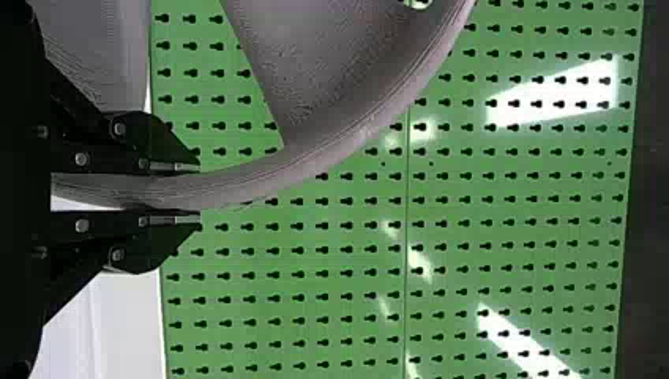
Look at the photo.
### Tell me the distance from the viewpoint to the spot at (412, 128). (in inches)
27.0 in

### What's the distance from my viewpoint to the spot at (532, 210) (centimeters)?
71.9 cm

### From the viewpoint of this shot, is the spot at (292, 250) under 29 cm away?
no

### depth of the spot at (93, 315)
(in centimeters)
47.5 cm

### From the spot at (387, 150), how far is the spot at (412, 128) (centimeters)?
6.8 cm

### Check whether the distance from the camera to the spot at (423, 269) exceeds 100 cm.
no

